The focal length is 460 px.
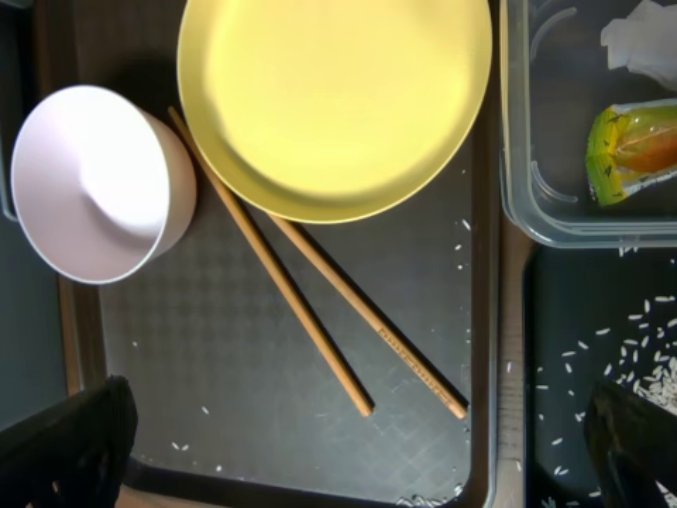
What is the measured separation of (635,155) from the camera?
21.8 centimetres

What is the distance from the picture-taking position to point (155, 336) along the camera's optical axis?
0.338 m

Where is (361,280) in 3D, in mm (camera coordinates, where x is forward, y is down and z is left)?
(286, 16, -15)

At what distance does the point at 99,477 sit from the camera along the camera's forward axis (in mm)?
88

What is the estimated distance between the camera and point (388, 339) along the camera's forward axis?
28.4 centimetres

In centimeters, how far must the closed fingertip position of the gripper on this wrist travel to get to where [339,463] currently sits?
23.8

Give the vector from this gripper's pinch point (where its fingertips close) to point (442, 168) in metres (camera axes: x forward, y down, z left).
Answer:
(0.151, -0.081, -0.053)

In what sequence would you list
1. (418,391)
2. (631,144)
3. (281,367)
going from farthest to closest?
(281,367)
(418,391)
(631,144)

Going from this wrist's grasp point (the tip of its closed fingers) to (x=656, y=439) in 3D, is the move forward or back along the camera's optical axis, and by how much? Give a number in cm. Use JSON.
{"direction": "back", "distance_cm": 2.6}

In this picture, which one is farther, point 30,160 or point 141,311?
point 141,311

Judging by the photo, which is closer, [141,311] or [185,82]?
[185,82]

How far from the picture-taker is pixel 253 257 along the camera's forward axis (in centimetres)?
30.7

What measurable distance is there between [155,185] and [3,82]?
0.126 m

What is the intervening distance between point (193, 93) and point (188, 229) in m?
0.090

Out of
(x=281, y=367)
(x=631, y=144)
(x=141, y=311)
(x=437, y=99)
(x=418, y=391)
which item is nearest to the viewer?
(x=631, y=144)

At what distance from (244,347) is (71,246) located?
0.442 ft

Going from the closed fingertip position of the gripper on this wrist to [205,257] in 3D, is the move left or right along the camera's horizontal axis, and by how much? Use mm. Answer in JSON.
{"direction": "left", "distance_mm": 94}

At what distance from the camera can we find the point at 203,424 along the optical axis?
1.101 feet

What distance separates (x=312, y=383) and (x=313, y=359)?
1.7 cm

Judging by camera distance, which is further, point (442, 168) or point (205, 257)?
point (205, 257)

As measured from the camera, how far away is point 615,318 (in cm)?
24.6

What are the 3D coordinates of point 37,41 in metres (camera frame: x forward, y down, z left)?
(0.335, -0.154, 0.218)

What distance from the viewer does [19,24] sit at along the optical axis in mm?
329

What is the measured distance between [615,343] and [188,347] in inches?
10.81

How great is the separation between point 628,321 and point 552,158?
0.098 meters

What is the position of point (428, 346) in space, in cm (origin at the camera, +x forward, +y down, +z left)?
(27.9, 5.7, -5.5)

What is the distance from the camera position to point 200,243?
0.317 metres
